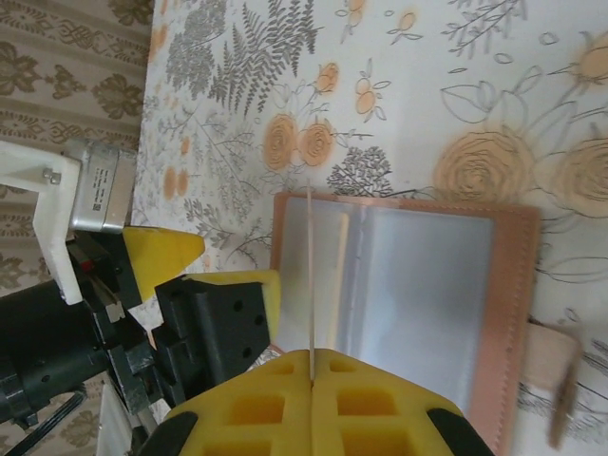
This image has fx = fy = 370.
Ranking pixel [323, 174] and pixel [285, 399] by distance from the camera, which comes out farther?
pixel [323, 174]
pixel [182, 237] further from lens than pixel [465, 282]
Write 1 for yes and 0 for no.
1
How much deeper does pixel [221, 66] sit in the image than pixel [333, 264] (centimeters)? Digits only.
12.5
